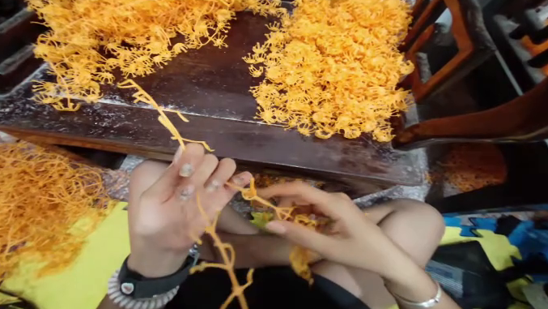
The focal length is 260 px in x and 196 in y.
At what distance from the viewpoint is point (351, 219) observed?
22.3 centimetres

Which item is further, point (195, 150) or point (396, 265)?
point (396, 265)

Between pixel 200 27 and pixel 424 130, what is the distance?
0.404m

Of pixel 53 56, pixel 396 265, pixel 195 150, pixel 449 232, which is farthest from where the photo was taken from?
pixel 449 232

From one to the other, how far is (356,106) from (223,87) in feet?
0.666

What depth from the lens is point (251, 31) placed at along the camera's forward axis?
1.541 feet

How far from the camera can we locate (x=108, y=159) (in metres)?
0.550

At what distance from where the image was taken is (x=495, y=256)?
0.591 m

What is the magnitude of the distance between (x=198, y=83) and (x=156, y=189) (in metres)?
0.265

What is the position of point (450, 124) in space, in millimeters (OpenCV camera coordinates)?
(229, -52, 334)

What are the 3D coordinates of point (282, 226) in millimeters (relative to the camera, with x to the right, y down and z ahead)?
(6, 73, 218)

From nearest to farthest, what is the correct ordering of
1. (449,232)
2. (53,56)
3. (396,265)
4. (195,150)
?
(195,150)
(396,265)
(53,56)
(449,232)

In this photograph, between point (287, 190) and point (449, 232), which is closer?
point (287, 190)

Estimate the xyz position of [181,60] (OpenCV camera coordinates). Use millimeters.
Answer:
(-160, -214, 409)

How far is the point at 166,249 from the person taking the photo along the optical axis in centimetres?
22.6

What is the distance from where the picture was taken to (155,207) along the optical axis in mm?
202

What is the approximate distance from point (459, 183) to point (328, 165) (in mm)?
572

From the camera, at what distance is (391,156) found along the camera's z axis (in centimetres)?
34.6

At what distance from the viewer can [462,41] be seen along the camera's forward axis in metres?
0.238

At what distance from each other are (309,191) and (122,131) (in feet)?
0.886

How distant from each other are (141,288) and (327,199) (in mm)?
189

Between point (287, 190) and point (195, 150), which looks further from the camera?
point (287, 190)

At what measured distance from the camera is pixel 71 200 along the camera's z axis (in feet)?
1.761
